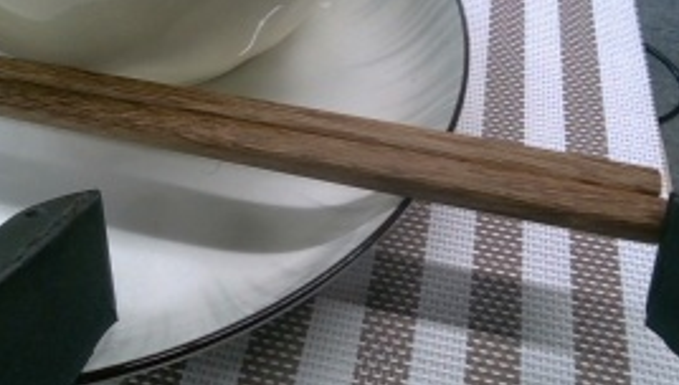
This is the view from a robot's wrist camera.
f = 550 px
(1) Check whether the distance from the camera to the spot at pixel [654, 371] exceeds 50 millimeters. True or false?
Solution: true
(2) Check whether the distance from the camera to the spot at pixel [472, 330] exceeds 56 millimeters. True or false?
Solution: true
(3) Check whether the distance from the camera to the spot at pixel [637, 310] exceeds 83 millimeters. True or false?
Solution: true
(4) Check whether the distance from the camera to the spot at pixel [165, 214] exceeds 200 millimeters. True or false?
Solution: false
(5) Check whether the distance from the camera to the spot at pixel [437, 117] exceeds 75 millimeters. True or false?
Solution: true
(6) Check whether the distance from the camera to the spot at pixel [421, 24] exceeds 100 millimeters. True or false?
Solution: true
